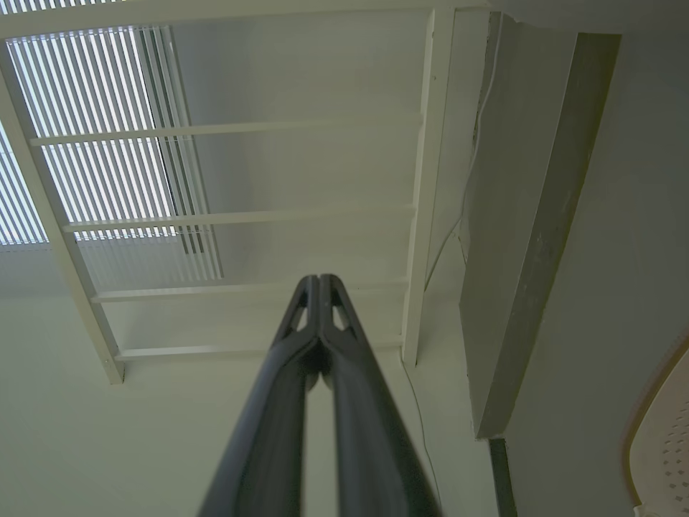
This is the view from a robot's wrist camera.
Pixel x=189, y=131 has a depth from the camera of 68 cm.
In this image, the depth of pixel x=469, y=448 is roughly 97 cm.
The distance between the lens and pixel x=42, y=274 is 102 cm.
